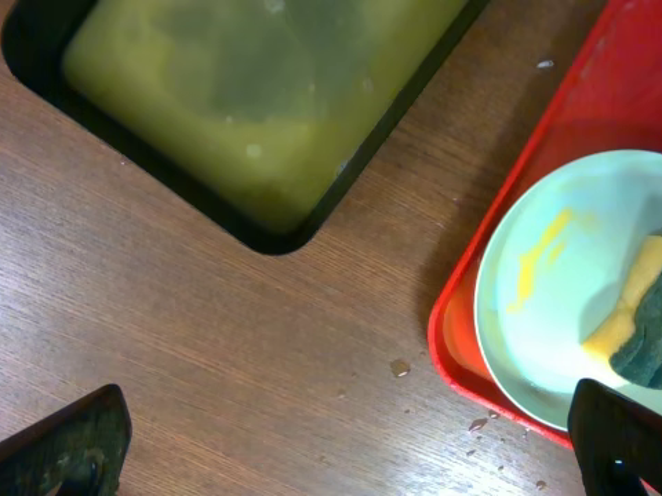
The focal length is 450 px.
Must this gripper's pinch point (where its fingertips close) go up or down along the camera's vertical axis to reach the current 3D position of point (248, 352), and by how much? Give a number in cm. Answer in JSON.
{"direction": "down", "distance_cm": 3.5}

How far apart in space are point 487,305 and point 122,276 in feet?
0.769

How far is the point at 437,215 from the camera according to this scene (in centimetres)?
28.8

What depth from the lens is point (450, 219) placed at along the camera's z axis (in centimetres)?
28.9

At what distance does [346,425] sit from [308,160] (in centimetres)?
17.9

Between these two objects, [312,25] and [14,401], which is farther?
[14,401]

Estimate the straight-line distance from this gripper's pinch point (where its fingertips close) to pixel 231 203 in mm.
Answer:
207

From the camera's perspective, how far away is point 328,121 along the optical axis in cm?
27.5

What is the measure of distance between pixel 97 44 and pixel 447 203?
231 millimetres

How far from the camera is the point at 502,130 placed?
282 millimetres

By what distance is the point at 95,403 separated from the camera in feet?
0.283

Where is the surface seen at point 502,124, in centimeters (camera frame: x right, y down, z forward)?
(11.0, -7.9, 28.1)

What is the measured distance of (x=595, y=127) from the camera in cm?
28.1

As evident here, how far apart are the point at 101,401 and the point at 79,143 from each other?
0.236 meters

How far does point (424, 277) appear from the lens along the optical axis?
293mm

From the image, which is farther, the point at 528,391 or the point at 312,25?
the point at 528,391

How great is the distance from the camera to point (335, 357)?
11.78 inches

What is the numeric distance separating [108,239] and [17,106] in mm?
93

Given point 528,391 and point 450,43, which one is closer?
point 450,43

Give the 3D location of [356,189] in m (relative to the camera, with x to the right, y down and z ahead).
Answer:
(0.016, -0.037, 0.285)

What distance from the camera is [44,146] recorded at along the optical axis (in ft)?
0.908

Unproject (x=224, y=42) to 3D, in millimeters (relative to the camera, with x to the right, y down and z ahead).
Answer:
(-63, -122, 268)

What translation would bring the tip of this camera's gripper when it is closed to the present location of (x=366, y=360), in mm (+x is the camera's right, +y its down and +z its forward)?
(20, 42, 205)

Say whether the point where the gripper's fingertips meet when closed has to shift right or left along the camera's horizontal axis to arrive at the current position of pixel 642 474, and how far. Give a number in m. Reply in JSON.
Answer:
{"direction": "right", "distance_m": 0.048}

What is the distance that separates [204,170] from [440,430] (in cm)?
23.5
